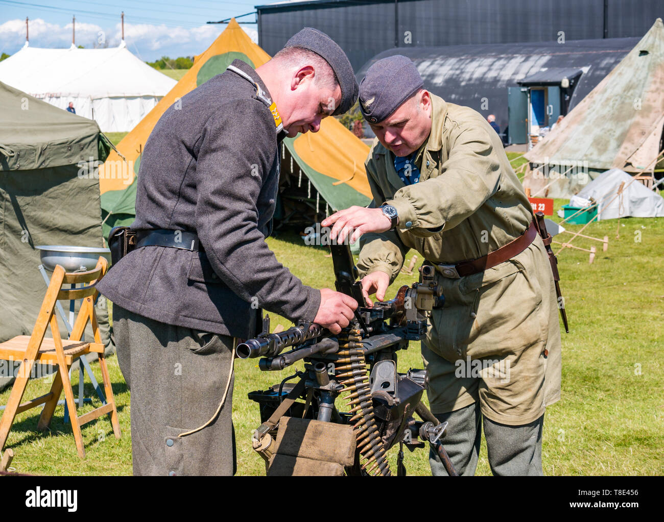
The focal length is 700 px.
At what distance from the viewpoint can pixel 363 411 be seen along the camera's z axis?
7.95 ft

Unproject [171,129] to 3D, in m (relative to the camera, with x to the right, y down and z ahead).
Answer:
(-0.53, -0.44, 2.32)

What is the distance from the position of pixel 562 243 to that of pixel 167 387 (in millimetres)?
10405

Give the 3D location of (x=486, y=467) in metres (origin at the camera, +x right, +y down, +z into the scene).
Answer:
(0.99, 1.32, 4.50)

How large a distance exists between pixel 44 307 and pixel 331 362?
294 centimetres

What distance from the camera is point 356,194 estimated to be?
11.1 meters

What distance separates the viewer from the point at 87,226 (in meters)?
6.98

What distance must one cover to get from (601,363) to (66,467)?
15.1 ft

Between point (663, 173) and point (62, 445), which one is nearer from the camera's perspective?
point (62, 445)

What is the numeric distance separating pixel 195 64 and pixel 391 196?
8.50 meters

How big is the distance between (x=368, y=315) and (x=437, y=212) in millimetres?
443

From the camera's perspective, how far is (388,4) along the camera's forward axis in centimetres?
3756

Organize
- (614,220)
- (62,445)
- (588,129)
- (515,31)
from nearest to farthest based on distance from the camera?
(62,445)
(614,220)
(588,129)
(515,31)

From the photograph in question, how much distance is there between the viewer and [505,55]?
28.7 meters

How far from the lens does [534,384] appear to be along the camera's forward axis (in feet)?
10.7

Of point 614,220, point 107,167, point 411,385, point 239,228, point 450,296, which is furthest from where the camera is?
point 614,220

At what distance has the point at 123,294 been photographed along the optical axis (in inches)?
95.3

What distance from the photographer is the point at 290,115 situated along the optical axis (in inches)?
95.0

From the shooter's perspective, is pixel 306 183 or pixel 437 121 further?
pixel 306 183

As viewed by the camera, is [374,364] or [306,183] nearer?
[374,364]

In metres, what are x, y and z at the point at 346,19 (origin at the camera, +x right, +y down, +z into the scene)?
(0.76, -13.15, 38.22)

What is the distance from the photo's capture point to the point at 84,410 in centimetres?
568

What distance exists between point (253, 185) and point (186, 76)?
9.35m
